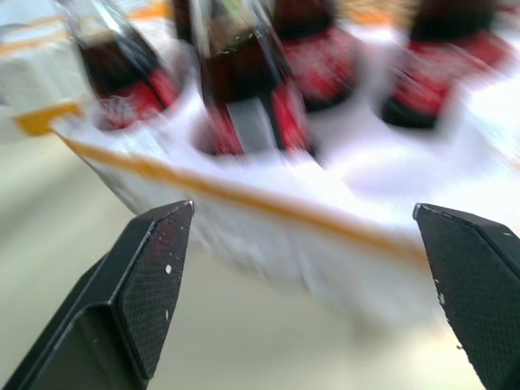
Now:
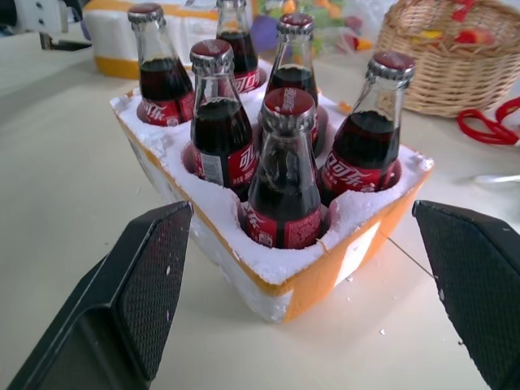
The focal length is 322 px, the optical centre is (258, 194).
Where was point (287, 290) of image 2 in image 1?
hidden
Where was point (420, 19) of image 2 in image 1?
out of view
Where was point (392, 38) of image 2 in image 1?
out of view
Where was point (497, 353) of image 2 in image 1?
on the gripper
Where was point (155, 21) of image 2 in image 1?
out of view
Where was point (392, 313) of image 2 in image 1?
out of view
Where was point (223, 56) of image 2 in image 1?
out of view
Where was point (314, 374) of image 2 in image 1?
out of view
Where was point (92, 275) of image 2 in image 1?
on the gripper
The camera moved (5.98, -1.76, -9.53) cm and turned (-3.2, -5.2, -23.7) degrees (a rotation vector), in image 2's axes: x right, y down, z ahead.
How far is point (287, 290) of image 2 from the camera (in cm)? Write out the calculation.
Same point in image 1: hidden, so can't triangulate
Estimated depth ≈ 19.5 cm
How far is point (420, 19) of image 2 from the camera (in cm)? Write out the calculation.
Same point in image 1: out of view, so can't triangulate
Estimated depth ≈ 51.1 cm
